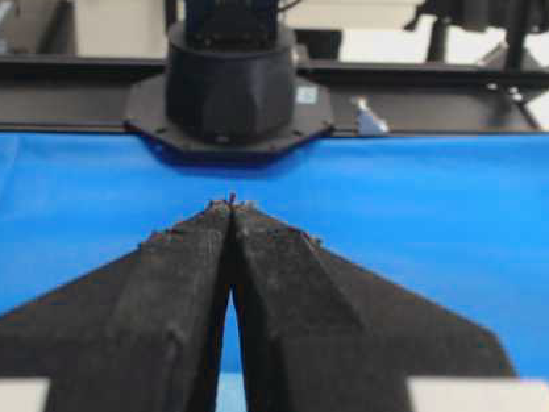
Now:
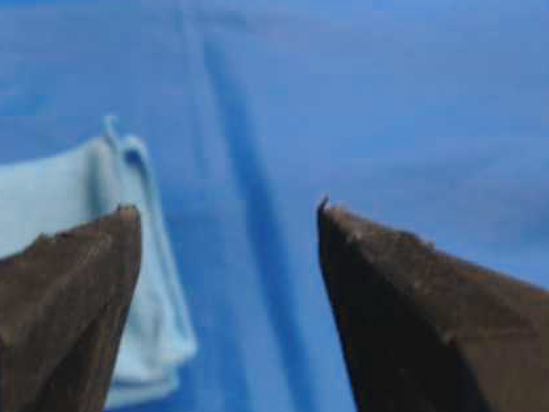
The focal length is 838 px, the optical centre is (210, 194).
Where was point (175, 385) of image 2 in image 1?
out of view
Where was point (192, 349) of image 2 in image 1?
out of view
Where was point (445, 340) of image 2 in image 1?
on the gripper
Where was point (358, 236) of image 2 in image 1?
on the gripper
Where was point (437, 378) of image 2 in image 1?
on the gripper
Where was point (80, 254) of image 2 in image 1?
on the gripper
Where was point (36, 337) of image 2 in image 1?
on the gripper
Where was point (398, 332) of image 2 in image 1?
on the gripper
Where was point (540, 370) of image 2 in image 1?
on the gripper
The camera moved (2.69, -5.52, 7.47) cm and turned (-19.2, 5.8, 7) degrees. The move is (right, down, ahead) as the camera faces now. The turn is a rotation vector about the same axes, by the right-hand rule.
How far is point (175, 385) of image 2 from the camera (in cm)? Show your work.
In image 1: out of view, so can't triangulate
Depth ≈ 38.5 cm
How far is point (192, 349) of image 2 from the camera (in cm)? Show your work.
In image 1: out of view, so can't triangulate
Depth ≈ 38.3 cm
